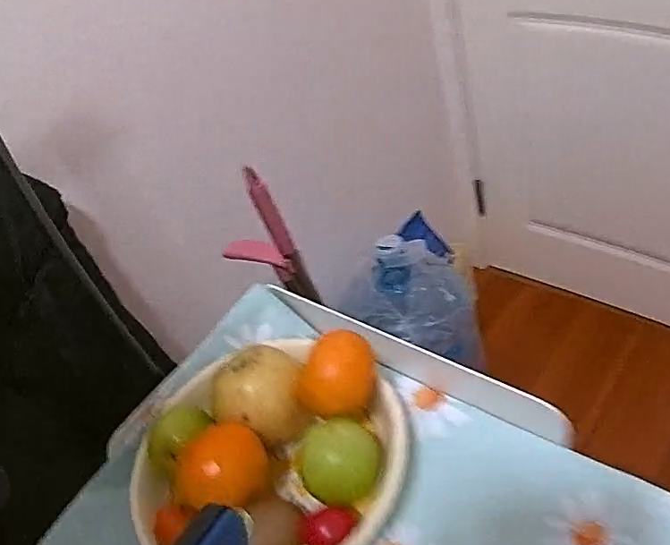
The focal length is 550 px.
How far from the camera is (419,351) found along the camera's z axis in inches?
13.80

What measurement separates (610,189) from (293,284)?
0.808 m

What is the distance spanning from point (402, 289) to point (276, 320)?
1.879 feet

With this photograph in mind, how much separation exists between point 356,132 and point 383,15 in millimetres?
255

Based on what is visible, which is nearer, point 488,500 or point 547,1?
point 488,500

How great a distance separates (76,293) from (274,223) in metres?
0.262

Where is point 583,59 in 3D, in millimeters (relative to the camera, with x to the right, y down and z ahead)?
(459, -439, 949)

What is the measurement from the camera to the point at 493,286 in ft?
4.820

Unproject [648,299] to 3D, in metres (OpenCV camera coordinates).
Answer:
(0.758, 0.050, 1.184)

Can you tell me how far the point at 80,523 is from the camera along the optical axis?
35.8 centimetres

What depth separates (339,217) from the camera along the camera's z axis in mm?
1132

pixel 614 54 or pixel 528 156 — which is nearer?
pixel 614 54

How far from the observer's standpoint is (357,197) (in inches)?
45.42

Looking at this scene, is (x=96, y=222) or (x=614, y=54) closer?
(x=96, y=222)

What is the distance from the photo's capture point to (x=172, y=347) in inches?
36.08

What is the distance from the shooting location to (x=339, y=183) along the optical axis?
3.632 ft

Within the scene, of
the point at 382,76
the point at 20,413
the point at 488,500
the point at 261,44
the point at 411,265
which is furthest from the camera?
the point at 382,76

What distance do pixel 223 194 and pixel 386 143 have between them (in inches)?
16.24

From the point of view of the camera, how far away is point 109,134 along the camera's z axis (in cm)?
74.9

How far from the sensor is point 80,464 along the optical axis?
0.603 meters

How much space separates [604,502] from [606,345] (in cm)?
106.6

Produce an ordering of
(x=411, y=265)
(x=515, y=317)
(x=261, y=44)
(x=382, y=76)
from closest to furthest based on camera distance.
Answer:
(x=261, y=44) < (x=411, y=265) < (x=382, y=76) < (x=515, y=317)

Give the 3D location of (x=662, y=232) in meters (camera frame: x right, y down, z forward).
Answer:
(0.706, -0.109, 1.051)
